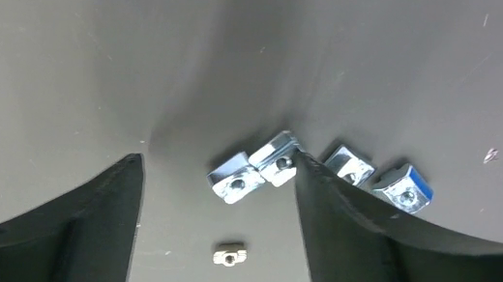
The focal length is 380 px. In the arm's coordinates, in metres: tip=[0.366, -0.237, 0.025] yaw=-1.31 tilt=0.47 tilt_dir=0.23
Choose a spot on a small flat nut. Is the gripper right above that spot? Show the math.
Small flat nut: pixel (229, 254)
Spot straight below the gripper: (217, 151)
Gap right in the image ≈ 0.005 m
Gap up in the image ≈ -0.053 m
Image right, in the arm's axes = (cos(yaw), sin(yaw)) = (cos(-1.31), sin(-1.31)) = (0.258, -0.966)
Image up, in the arm's axes = (-sin(yaw), cos(yaw)) = (0.966, 0.258)
Move = gap right × image right + gap up × image up = 0.005 × (0.258, -0.966) + (-0.053) × (0.966, 0.258) = (-0.050, -0.019) m
New position = tip + move = (0.366, -0.237) + (-0.050, -0.019) = (0.316, -0.256) m
Length of the move = √((-0.050)² + (-0.019)²) = 0.053 m
Lined up (within 0.02 m)? 0.053 ≥ 0.02, so no
